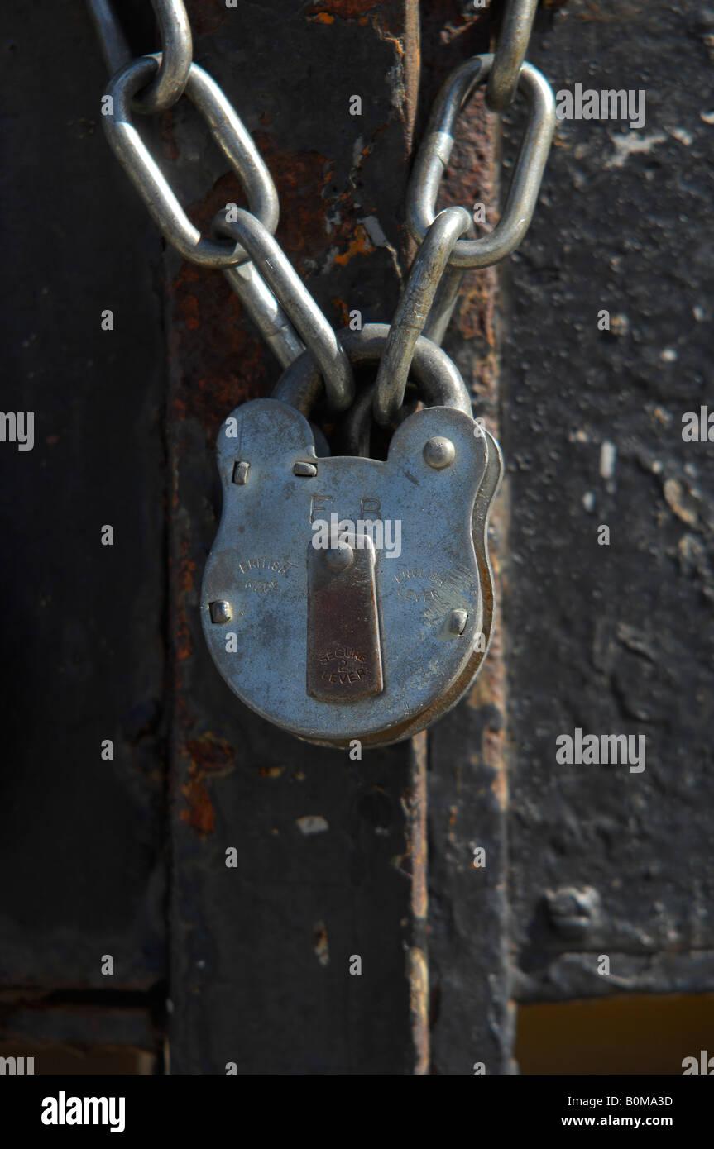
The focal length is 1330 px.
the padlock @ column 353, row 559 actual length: 98 mm.
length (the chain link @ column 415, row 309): 51 mm.
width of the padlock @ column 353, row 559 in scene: 64 mm.
